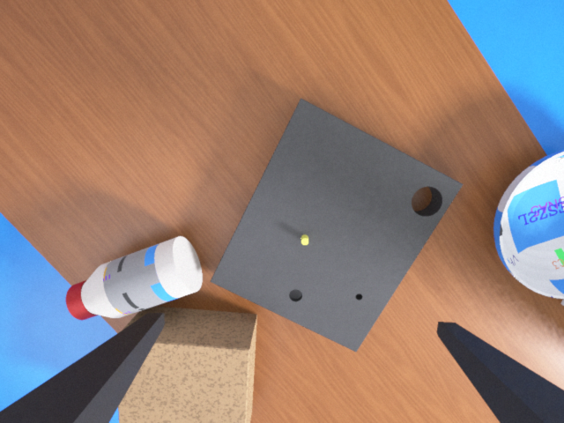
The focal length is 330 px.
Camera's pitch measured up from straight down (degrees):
12
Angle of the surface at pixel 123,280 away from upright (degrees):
66
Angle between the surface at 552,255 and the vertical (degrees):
64
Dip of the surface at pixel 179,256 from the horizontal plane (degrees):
90
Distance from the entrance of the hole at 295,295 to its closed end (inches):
0.2
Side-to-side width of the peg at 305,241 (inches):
0.2
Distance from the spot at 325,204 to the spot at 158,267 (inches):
5.1
